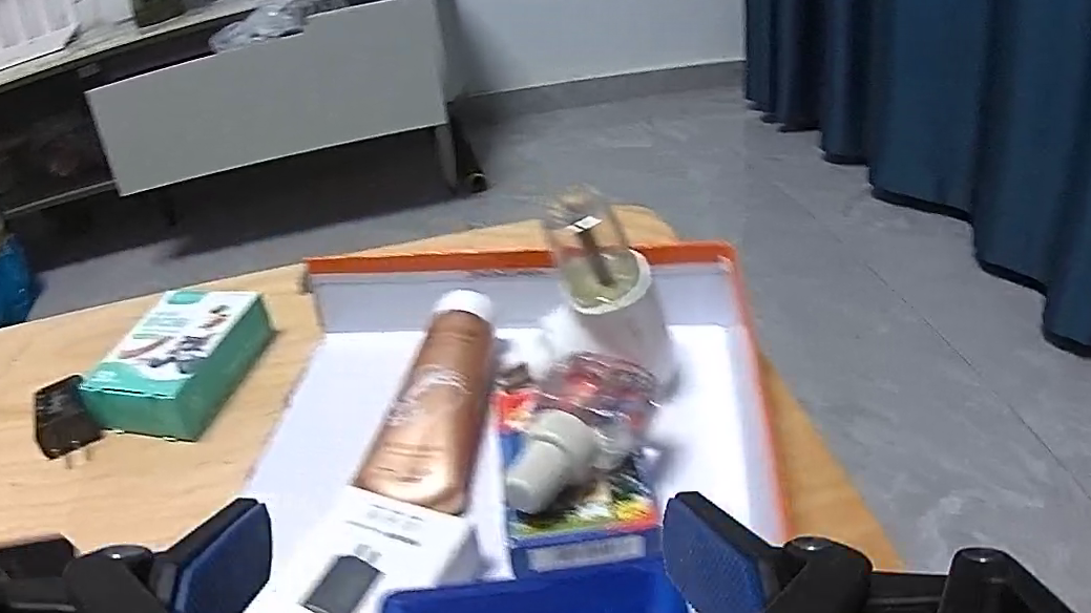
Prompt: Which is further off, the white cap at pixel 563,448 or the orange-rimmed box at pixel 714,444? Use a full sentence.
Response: Between the white cap at pixel 563,448 and the orange-rimmed box at pixel 714,444, the more distant from the lens is the orange-rimmed box.

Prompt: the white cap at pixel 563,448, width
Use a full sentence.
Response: Edge to edge, the white cap at pixel 563,448 spans 0.025 m.

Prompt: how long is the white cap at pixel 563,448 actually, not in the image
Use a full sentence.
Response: The length of the white cap at pixel 563,448 is about 0.041 m.

